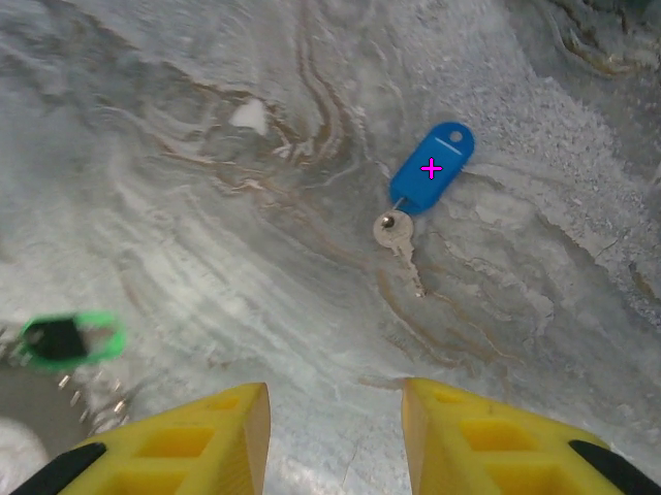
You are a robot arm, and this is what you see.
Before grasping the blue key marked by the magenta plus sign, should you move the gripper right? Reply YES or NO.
YES
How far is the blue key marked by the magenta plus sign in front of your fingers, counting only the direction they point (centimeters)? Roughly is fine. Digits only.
11
